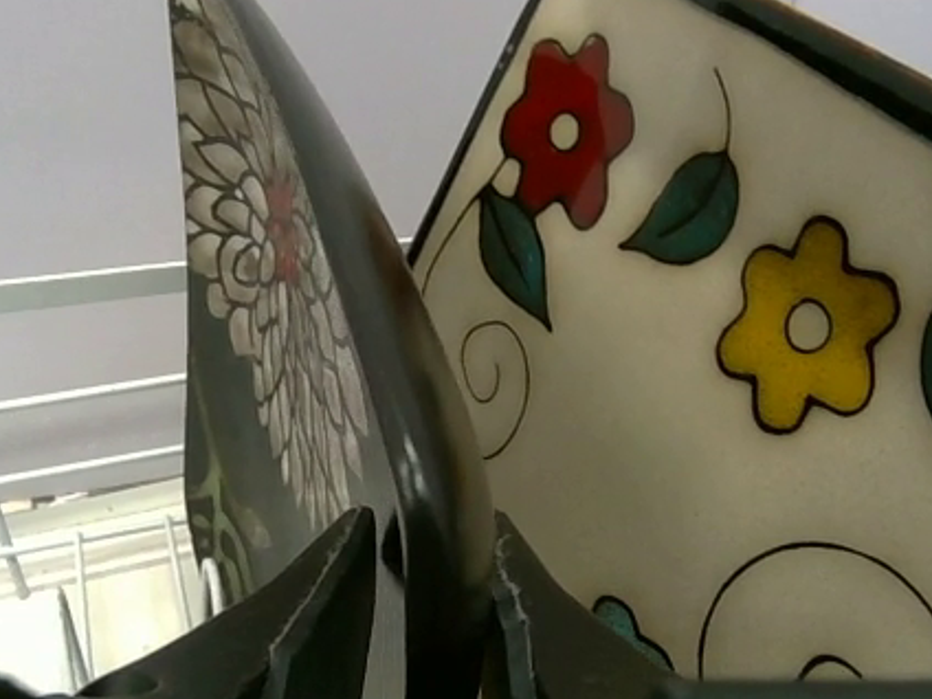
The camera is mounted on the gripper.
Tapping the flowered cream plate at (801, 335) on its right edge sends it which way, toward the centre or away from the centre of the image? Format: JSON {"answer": "toward the centre"}
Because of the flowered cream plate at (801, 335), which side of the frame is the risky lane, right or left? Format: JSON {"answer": "right"}
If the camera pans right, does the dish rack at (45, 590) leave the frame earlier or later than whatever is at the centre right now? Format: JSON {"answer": "earlier"}
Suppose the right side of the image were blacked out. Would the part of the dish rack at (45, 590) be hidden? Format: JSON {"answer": "no"}
